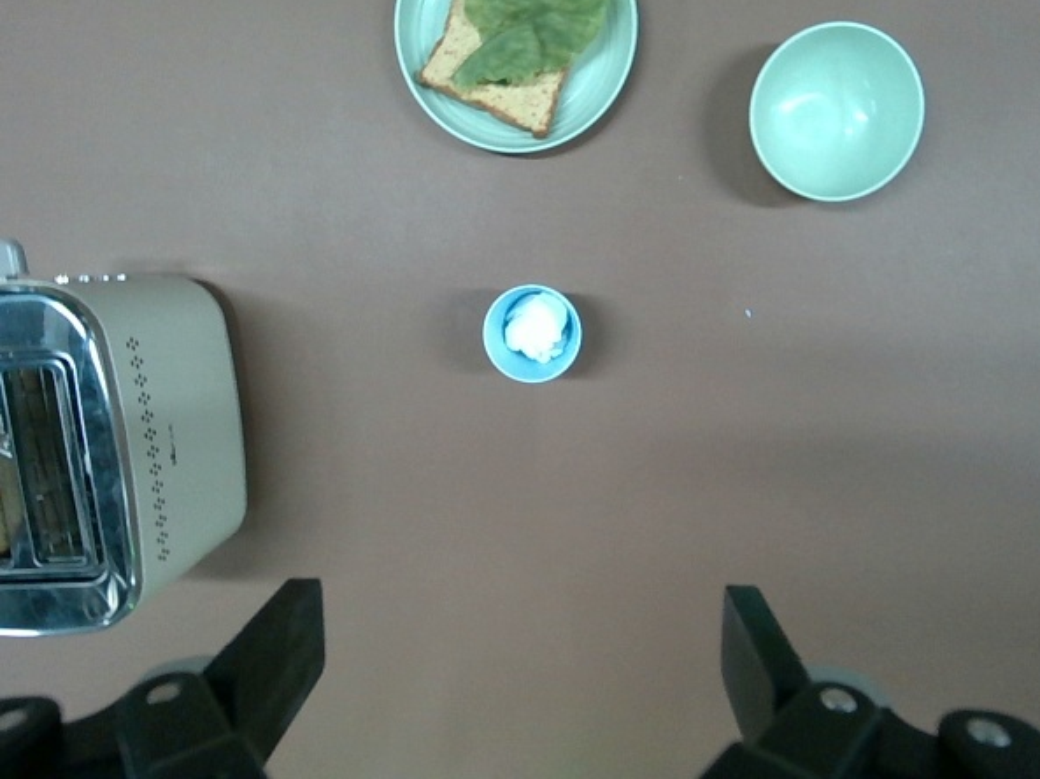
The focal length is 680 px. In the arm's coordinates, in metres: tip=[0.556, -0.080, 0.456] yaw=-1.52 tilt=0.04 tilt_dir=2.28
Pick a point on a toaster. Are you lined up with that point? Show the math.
Toaster: pixel (123, 453)
Where the gripper would land: (571, 377)
Offset right in the picture: about -0.303 m
Offset up in the picture: about -0.025 m
Picture right, in the arm's axes = (cos(yaw), sin(yaw)) = (cos(-1.52), sin(-1.52)) = (0.051, -0.999)
Picture up, in the arm's axes = (-sin(yaw), cos(yaw)) = (0.999, 0.051)
Move = offset right * picture right + offset up * picture up = -0.303 * (0.051, -0.999) + (-0.025) * (0.999, 0.051) = (-0.040, 0.301) m
Target = tip + move = (0.556, -0.080) + (-0.040, 0.301) = (0.516, 0.221) m
Length of the move = sqrt((-0.040)^2 + 0.301^2) = 0.304 m
Lined up (within 0.02 m)? 0.304 >= 0.02, so no
